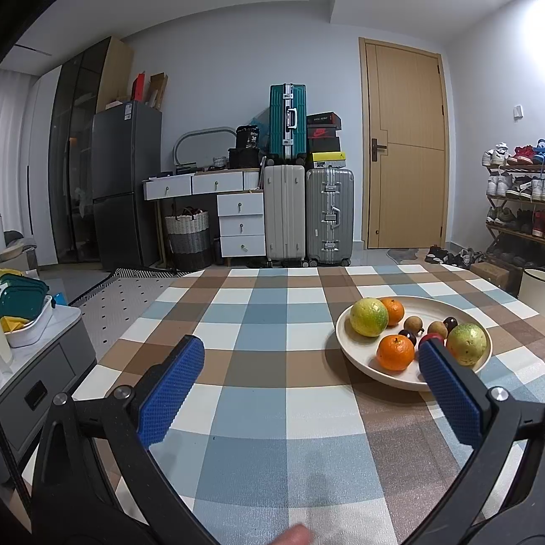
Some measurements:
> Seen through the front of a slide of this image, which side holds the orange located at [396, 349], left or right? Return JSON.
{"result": "right"}
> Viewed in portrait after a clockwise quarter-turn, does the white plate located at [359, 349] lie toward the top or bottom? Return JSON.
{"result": "bottom"}
